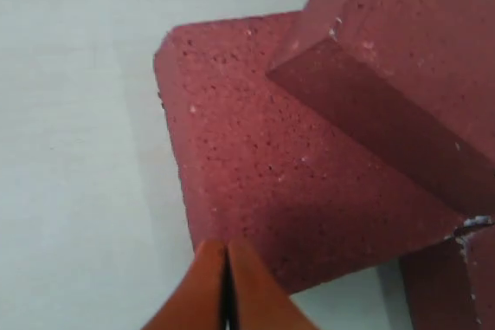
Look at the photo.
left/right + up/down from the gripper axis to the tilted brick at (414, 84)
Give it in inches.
Right 2.5 in; up 1.7 in.
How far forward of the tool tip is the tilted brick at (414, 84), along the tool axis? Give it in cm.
4.7 cm.
